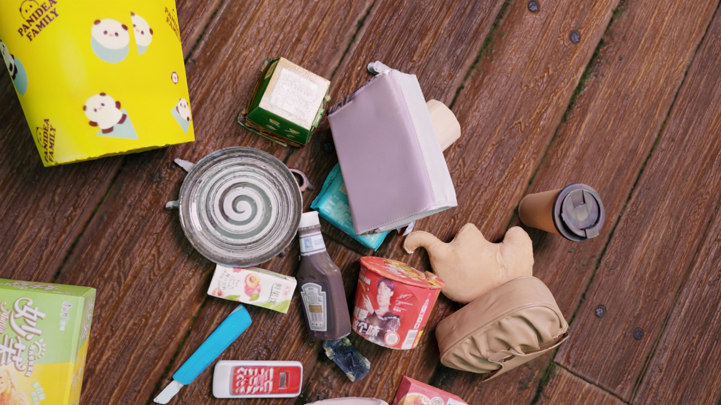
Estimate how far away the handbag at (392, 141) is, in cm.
73.2
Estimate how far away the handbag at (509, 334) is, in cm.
82.1
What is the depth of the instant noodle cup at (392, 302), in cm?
79.8
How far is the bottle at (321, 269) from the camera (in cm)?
79.2
